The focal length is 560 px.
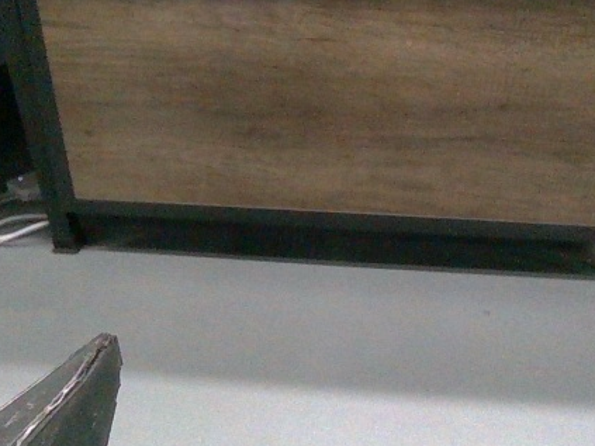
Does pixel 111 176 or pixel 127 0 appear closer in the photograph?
pixel 127 0

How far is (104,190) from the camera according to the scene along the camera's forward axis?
40.30 inches

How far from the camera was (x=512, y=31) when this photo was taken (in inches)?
31.53

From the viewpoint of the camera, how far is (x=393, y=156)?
918mm

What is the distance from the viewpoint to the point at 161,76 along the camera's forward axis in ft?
2.934

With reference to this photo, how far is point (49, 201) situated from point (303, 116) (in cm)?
52.8

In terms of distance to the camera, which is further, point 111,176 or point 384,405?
point 111,176

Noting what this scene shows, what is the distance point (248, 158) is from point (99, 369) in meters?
0.874

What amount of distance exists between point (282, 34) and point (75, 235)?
57.7 centimetres

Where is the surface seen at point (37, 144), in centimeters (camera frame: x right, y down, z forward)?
(-45.6, -13.8, 99.1)

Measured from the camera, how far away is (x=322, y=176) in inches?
37.48

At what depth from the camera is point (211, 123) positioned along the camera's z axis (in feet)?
3.036

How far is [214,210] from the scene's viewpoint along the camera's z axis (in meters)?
1.013

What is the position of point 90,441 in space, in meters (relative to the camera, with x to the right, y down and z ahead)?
(-0.033, 0.034, 0.088)

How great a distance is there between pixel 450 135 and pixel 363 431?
0.470 metres

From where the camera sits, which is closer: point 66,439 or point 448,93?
point 66,439

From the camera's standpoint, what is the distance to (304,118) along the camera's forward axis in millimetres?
903

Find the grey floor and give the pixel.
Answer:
(339, 294)
